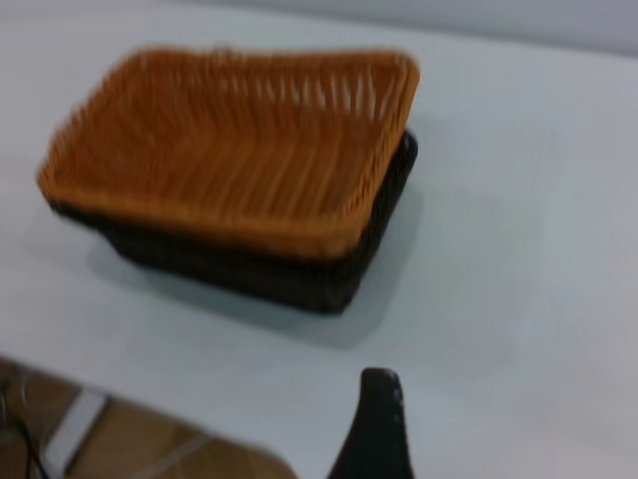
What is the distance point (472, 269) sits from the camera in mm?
560

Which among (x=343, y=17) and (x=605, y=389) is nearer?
(x=605, y=389)

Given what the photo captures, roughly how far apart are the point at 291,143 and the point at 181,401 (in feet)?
0.921

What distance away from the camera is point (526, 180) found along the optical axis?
2.026ft

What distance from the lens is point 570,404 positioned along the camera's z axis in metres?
0.480

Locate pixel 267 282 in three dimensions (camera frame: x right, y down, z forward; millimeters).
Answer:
(-38, 32, 500)

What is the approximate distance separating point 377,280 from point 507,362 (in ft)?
0.437

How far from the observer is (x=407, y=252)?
1.894 ft

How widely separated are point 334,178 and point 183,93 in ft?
0.581

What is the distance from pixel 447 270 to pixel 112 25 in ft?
1.950

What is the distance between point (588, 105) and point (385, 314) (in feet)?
1.139

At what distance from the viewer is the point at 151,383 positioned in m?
0.522

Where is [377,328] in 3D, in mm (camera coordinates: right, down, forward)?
(56, 74, 533)

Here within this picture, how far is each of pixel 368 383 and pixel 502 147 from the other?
57.9 cm

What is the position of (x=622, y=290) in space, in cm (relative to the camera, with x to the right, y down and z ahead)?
(27.0, 4.0, 53.5)

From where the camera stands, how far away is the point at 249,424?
19.38 inches

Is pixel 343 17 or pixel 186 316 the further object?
pixel 343 17

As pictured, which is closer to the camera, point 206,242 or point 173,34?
point 206,242

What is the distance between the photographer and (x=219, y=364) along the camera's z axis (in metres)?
0.525

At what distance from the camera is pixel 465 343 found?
51.7 cm

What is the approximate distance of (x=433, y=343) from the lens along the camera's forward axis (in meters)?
0.520
